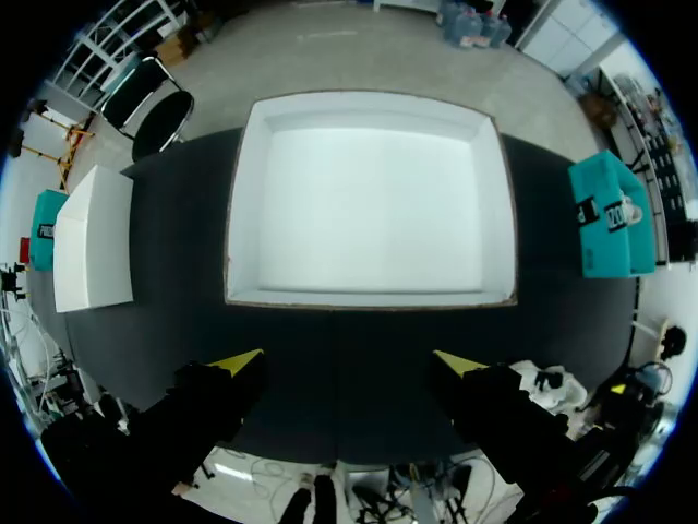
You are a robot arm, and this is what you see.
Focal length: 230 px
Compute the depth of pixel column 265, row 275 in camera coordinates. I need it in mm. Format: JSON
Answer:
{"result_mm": 346}
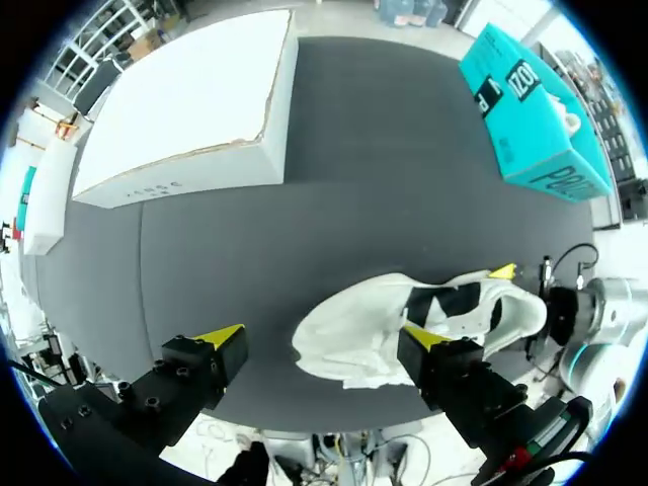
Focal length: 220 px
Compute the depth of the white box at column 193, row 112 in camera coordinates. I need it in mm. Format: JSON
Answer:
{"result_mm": 151}
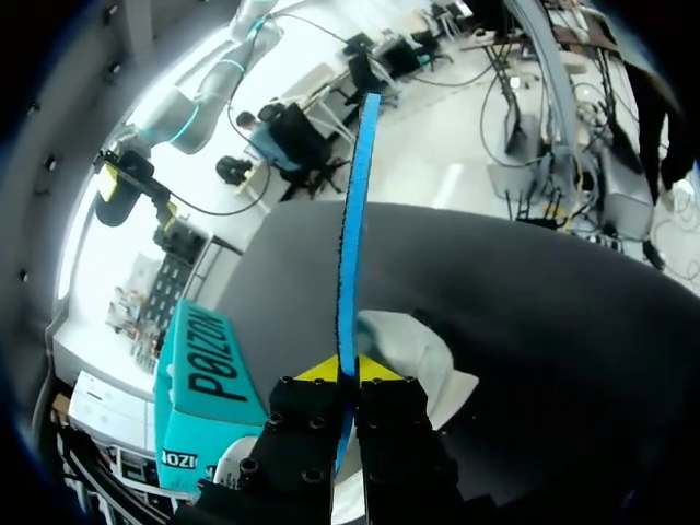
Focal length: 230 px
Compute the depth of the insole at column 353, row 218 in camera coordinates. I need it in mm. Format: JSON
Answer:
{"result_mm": 77}
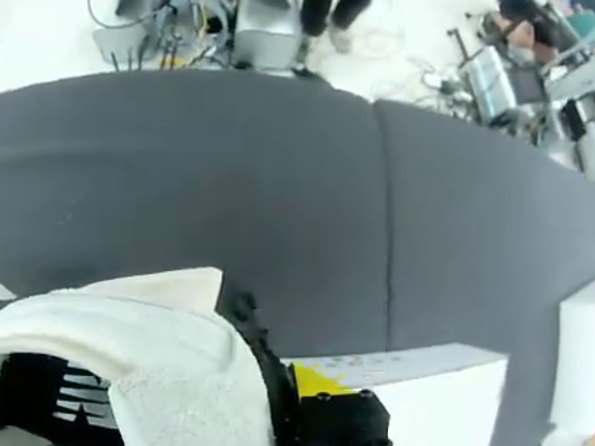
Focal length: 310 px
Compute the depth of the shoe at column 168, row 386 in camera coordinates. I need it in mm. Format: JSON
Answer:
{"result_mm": 57}
